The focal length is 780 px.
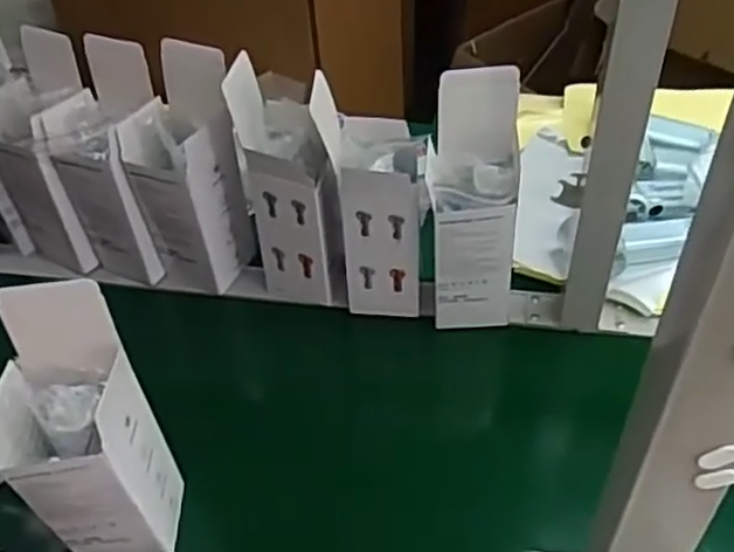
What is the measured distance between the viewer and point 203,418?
37.04 inches

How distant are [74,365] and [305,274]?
11.46 inches

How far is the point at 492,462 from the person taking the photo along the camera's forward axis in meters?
0.91

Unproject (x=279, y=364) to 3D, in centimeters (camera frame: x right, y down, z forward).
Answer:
(-10.3, 10.4, 91.4)

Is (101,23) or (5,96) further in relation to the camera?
(101,23)

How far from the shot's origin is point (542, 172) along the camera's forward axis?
92.0 centimetres

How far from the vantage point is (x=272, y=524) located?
953mm

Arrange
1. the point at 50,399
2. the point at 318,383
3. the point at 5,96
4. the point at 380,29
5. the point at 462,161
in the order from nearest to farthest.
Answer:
the point at 50,399 → the point at 462,161 → the point at 5,96 → the point at 318,383 → the point at 380,29

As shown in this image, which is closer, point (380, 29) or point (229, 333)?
point (229, 333)

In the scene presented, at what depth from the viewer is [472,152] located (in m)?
0.68

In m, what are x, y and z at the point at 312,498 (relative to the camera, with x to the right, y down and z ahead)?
(-0.066, 0.271, 0.944)

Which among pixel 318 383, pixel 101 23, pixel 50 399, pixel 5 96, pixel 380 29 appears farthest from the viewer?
pixel 380 29

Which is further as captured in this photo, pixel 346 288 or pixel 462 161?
pixel 346 288

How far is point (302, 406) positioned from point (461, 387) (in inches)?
7.62

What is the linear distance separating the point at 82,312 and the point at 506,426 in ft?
1.74

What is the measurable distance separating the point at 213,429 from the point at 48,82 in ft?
1.43

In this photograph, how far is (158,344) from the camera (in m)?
0.91

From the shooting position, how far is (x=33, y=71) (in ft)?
2.52

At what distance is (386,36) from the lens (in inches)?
48.72

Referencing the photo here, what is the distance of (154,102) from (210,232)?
134 mm

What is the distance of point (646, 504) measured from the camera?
13.23 inches

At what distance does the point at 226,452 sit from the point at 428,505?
0.25 m

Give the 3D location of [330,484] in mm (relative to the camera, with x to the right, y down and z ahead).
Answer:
(-44, 252, 936)
